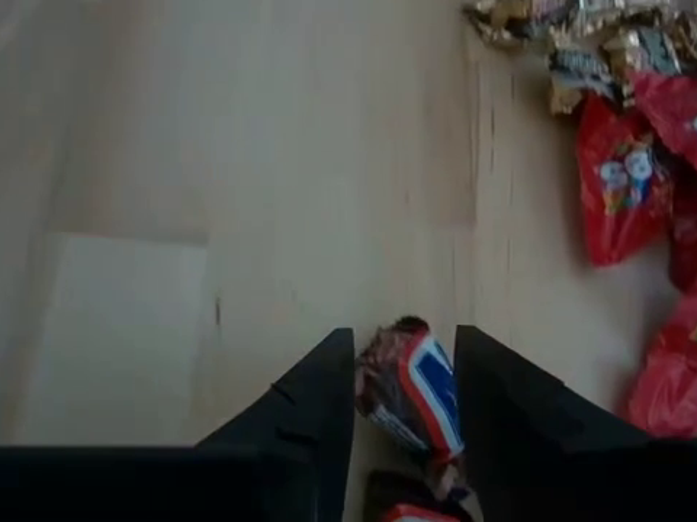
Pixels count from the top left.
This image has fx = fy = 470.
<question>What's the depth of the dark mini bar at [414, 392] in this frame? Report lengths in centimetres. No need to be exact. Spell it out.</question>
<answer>thirteen centimetres</answer>
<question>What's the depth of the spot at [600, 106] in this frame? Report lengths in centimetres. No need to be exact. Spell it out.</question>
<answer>eighteen centimetres</answer>
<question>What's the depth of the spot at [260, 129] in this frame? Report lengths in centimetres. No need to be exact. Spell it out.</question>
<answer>sixteen centimetres</answer>
